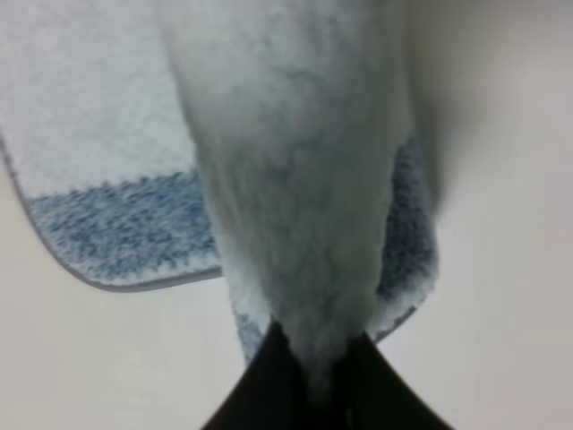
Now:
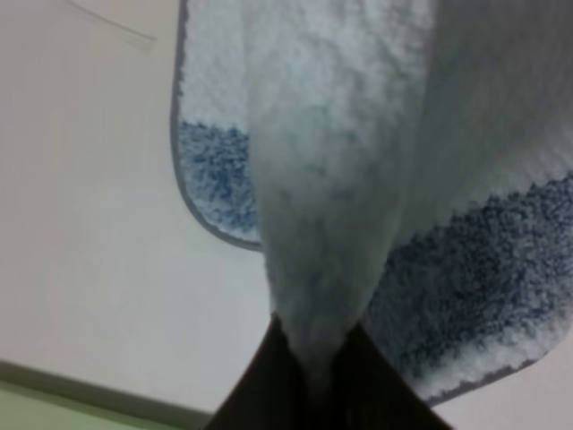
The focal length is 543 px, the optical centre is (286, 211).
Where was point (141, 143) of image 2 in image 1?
out of view
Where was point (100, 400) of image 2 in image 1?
out of view
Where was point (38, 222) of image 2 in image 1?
out of view
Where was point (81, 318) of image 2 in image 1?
out of view
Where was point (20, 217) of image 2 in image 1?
out of view
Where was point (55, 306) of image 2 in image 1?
out of view
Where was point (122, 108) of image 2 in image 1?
out of view
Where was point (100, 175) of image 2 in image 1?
out of view
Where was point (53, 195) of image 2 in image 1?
out of view
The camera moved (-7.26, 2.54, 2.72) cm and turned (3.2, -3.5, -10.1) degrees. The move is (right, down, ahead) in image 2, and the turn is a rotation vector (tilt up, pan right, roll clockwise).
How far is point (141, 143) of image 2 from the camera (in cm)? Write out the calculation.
In image 1: out of view, so can't triangulate
Depth by eye ≈ 25.5 cm
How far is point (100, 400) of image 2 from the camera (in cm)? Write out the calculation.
In image 1: out of view, so can't triangulate
Depth by eye ≈ 30.4 cm
